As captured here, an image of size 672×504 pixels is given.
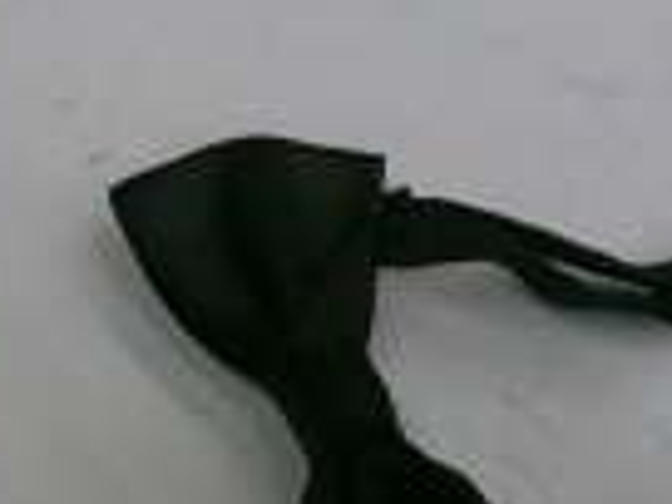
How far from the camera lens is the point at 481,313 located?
0.19m

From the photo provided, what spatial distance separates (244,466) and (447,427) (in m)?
0.03

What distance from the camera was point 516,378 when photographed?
0.18m

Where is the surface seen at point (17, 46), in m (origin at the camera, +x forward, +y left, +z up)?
(0.208, 0.063, 0.040)

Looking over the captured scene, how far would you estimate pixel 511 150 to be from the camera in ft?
0.68

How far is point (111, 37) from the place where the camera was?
21.2cm

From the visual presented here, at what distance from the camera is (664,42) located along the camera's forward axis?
0.742ft

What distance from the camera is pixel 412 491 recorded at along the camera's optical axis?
0.491 feet

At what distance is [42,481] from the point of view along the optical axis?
162 millimetres

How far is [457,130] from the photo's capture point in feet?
0.68

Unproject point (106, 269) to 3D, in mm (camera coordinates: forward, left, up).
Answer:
(183, 40, -3)

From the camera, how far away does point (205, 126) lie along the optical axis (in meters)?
0.20

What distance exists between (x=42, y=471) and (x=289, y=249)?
0.170 ft

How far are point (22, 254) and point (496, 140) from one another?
0.298ft

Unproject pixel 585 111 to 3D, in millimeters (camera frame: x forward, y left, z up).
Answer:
(214, -48, 28)

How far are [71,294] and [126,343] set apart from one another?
1.3cm

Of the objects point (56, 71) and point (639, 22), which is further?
point (639, 22)

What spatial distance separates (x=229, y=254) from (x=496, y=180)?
5.6 cm
